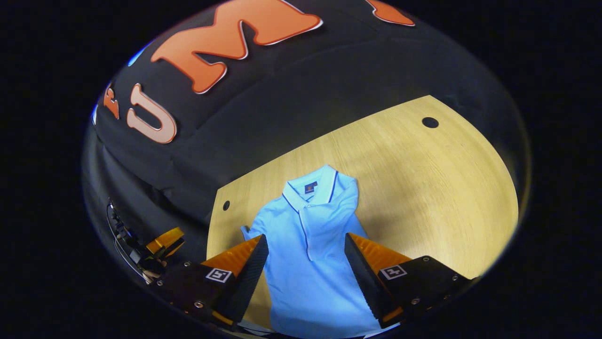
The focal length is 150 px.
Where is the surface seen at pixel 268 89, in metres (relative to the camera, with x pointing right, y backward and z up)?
(-0.083, -0.315, 0.237)

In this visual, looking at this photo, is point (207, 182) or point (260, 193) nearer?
point (260, 193)

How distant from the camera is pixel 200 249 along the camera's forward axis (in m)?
0.61

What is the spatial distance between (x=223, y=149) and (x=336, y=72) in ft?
1.52

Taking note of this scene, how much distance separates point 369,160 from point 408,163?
107 millimetres

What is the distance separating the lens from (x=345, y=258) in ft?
0.82

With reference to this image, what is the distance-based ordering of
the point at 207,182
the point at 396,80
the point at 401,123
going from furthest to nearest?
the point at 207,182
the point at 401,123
the point at 396,80

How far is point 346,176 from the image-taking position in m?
0.37

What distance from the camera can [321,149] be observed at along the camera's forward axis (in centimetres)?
49.3

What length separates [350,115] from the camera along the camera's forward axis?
1.466ft

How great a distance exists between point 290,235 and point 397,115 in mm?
535

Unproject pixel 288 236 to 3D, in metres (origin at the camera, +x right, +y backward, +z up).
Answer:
(-0.035, -0.358, -0.184)

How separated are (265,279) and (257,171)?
47.5 centimetres

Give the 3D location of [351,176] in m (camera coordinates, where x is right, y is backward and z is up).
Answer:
(0.127, -0.373, -0.009)

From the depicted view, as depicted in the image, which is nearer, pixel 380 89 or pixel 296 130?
pixel 380 89

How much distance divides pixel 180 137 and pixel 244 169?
0.32 m

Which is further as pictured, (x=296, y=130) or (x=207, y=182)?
(x=207, y=182)

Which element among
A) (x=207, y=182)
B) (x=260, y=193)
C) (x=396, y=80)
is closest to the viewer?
(x=396, y=80)

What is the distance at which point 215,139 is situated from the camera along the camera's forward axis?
17.26 inches

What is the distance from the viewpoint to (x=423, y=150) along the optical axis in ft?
0.94

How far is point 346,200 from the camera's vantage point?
32.0cm

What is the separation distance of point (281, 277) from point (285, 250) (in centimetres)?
8.6

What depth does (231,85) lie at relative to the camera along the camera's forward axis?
28.1 cm
